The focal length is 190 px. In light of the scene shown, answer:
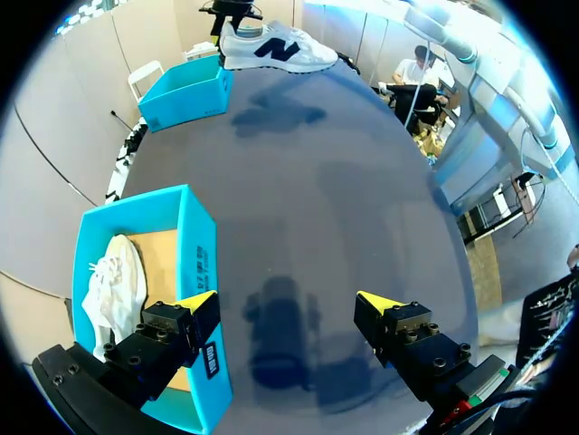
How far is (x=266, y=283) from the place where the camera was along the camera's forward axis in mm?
338

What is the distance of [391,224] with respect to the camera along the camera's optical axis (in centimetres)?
39.4

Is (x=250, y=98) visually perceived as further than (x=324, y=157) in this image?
Yes

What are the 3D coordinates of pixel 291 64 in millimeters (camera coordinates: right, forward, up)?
(9, 336, 366)

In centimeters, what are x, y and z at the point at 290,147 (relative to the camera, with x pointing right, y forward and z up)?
(0.7, 47.9, 19.6)

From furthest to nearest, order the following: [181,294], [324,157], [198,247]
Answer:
1. [324,157]
2. [198,247]
3. [181,294]

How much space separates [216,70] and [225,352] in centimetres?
103.6

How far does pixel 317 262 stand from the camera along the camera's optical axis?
35.7 centimetres

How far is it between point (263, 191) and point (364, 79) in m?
2.456

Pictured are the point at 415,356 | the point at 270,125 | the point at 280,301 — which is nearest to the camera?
the point at 415,356

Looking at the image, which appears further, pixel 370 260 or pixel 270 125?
pixel 270 125

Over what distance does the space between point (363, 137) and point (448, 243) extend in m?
0.397

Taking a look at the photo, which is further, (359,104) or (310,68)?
(359,104)

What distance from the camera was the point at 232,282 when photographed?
33.6cm

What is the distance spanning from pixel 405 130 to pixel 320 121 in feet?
1.118

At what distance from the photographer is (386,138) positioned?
1.711ft

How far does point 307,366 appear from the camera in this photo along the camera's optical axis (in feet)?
0.896

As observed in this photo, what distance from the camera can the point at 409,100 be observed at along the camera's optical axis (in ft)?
4.001

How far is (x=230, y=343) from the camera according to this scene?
0.941 ft

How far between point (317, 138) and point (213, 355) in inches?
21.83

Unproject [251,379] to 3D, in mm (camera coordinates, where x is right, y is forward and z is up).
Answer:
(-66, 258, -287)

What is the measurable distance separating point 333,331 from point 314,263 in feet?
0.447

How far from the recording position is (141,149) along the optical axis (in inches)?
19.37
